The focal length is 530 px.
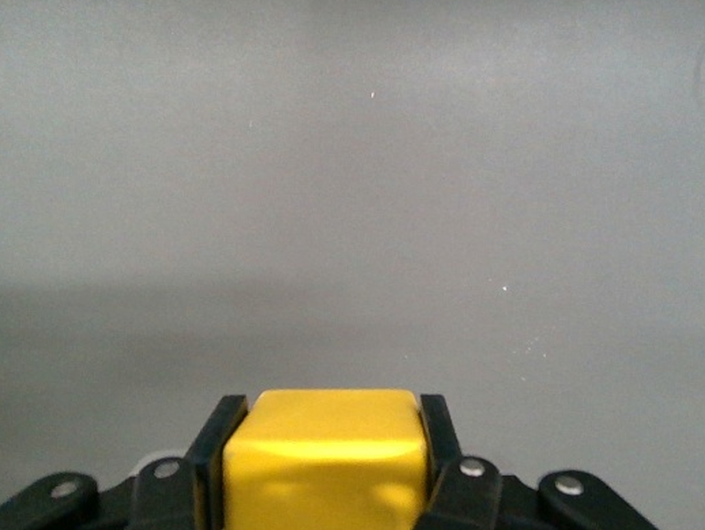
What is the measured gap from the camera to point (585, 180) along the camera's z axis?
0.507 metres

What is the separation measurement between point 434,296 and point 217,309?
8.99 inches

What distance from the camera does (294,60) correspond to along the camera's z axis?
19.47 inches

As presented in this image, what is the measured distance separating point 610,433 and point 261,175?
0.460 meters

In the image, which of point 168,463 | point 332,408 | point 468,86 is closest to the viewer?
point 168,463

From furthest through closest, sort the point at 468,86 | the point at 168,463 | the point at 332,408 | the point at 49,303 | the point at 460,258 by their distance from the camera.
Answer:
the point at 49,303, the point at 460,258, the point at 468,86, the point at 332,408, the point at 168,463

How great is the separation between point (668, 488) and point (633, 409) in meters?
0.106

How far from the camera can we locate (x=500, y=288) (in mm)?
537

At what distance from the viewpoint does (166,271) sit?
0.552 meters

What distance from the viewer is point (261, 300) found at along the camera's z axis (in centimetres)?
55.4

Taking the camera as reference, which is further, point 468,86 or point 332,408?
point 468,86

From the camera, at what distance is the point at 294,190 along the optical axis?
524 mm

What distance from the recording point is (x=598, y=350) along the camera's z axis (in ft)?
1.798

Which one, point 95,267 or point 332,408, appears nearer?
point 332,408

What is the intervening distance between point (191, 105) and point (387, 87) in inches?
7.56

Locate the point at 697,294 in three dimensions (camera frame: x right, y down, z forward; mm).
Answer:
(350, 30, 529)

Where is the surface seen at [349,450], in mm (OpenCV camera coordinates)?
(-1, 44, 127)

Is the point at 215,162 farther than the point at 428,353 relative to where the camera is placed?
No

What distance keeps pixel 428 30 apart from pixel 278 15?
14.2 cm

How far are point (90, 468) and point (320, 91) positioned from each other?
49.6 cm

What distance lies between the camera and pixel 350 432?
13.4 cm

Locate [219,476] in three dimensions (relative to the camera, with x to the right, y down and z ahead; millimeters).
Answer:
(-34, 54, 137)

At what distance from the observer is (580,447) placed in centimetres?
57.6
